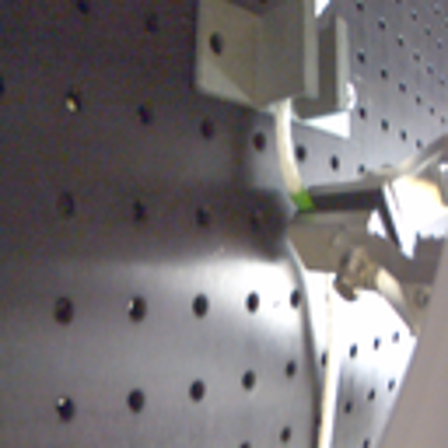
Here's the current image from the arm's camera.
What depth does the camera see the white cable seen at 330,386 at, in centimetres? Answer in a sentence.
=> I'd estimate 16.9 cm.
